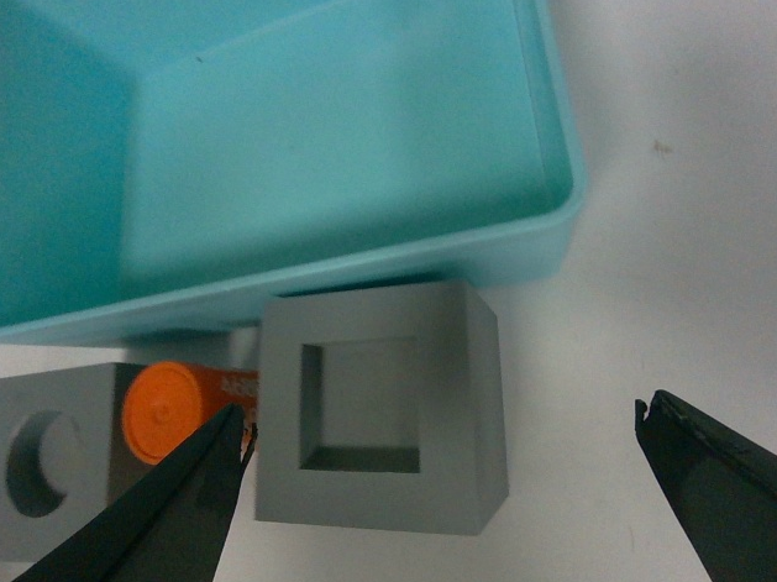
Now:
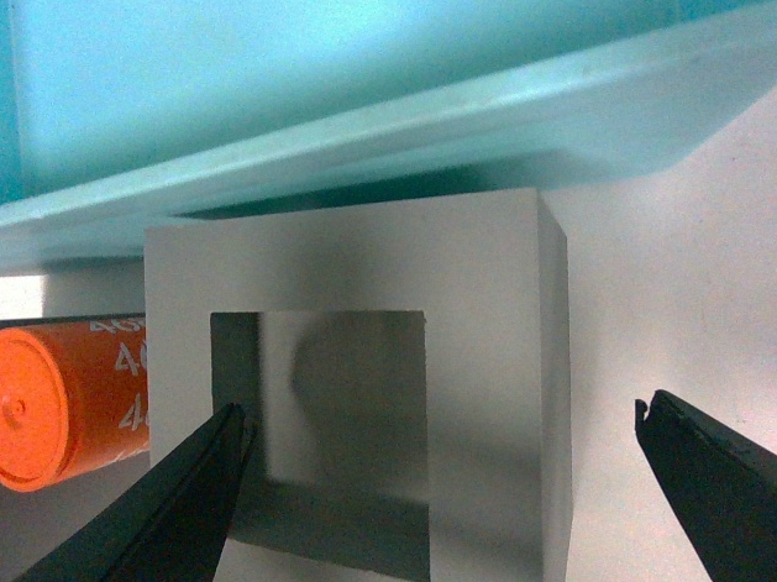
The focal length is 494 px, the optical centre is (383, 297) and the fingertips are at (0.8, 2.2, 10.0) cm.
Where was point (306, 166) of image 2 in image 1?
[363, 269]
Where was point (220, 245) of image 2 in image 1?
[308, 308]
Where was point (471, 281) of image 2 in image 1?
[434, 320]
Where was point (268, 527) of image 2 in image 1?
[325, 465]
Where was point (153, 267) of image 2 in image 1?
[269, 321]
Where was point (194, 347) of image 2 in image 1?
[290, 364]
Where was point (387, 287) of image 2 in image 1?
[394, 326]
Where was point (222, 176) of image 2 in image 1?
[321, 273]
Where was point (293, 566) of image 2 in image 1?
[344, 481]
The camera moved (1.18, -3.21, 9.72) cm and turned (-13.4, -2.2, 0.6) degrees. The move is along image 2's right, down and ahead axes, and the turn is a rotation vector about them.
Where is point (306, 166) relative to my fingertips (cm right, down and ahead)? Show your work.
Match in image 1: (363, 269)
Lens distortion: small
With the camera's turn undone = (363, 269) rotated by (13.4, 2.2, -0.6) degrees = (381, 150)
Disparity in x = 381 - 306 = 75 px
Pixels from centre = 381 - 383 = -2 px
Depth = (focal length * move right - pixels from centre * move ahead) / disparity = (494 * 1.18 - (-2) * 9.72) / 75 = (582.92 - (-19.44)) / 75 = 602.36 / 75 = 8.0 cm
Right of the camera = (x - centre x) * depth / focal length = (306 - 383) * 8.0 / 494 = -1.2 cm
Down from the camera = (y - centre y) * depth / focal length = (166 - 297) * 8.0 / 494 = -2.1 cm
From the fingertips = (right, down, depth) - fingertips = (-1.2, -2.1, 8.0) - (0.8, 2.2, 10.0) = (-2.0, -4.3, -2.0) cm
Between the fingers? no
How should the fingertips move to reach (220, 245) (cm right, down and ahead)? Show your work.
Match in image 1: (308, 308)
Lens distortion: small
With the camera's turn undone = (308, 308) rotated by (13.4, 2.2, -0.6) degrees = (325, 192)
Disparity in x = 325 - 220 = 105 px
Pixels from centre = 325 - 383 = -58 px
Depth = (focal length * move right - pixels from centre * move ahead) / disparity = (494 * 1.18 - (-58) * 9.72) / 105 = (582.92 - (-563.76)) / 105 = 1146.68 / 105 = 10.9 cm
Right of the camera = (x - centre x) * depth / focal length = (220 - 383) * 10.9 / 494 = -3.6 cm
Down from the camera = (y - centre y) * depth / focal length = (245 - 297) * 10.9 / 494 = -1.1 cm
From the fingertips = (right, down, depth) - fingertips = (-3.6, -1.1, 10.9) - (0.8, 2.2, 10.0) = (-4.4, -3.3, 0.9) cm
Between the fingers? no
